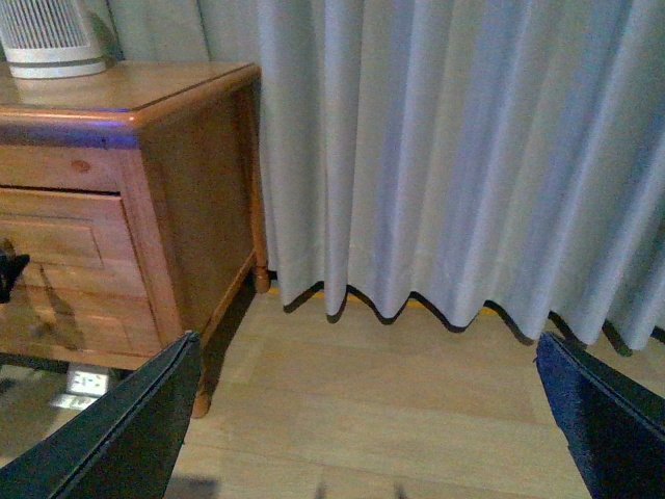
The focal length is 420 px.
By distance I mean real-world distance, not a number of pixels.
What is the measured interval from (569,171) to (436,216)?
0.237 meters

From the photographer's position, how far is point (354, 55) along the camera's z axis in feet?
2.122

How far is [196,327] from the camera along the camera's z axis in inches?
24.23

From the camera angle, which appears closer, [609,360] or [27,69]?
[27,69]

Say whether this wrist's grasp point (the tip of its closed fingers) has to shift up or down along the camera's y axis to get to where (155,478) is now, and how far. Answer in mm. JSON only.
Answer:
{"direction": "down", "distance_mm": 22}

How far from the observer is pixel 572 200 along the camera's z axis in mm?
674

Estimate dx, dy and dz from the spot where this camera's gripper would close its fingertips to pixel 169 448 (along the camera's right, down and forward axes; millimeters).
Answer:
(-42, 18, -15)

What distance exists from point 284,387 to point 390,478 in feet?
0.825

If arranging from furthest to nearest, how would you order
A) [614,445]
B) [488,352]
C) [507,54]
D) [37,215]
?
[488,352]
[507,54]
[37,215]
[614,445]

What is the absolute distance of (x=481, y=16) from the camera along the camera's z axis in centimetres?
61.1

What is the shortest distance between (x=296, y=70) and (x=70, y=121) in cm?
37.9

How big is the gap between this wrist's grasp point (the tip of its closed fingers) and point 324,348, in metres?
0.785

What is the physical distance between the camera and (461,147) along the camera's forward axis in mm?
726

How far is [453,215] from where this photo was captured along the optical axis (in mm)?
791

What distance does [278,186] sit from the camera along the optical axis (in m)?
0.767

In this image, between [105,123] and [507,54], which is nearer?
[105,123]

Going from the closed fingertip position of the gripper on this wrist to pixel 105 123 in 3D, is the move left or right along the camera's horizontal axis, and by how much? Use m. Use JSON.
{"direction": "left", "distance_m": 0.236}

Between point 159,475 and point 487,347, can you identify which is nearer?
point 159,475

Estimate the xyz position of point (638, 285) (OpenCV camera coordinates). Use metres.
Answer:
(0.586, 0.059, 0.786)

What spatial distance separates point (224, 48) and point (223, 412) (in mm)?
643

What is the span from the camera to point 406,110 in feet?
2.178

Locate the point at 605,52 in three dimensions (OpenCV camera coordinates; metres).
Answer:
(0.387, -0.287, 0.582)

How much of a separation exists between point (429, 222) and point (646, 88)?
389 mm

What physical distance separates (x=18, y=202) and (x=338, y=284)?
0.568 m

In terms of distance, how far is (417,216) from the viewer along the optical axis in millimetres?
766

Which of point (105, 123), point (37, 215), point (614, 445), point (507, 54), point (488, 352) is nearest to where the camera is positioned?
point (614, 445)

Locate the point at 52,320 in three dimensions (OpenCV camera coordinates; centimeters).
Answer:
(-40.5, 9.6, 59.2)
